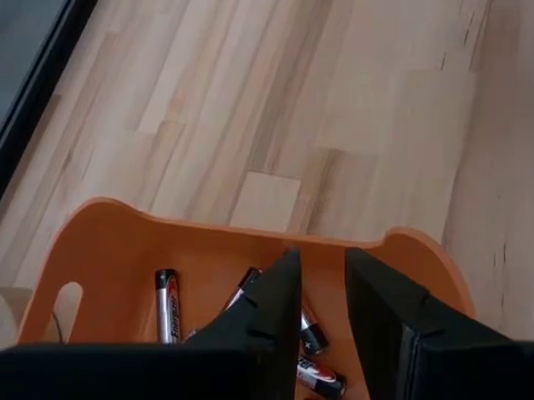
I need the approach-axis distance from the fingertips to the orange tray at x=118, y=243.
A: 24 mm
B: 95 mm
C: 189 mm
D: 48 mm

B

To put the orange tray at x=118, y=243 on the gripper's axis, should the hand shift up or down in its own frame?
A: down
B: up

A

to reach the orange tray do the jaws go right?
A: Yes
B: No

B

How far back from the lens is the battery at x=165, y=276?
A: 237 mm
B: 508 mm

A

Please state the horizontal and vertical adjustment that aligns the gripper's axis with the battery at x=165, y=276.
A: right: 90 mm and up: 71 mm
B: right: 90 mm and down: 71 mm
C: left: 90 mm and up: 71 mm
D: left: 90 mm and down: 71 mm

D

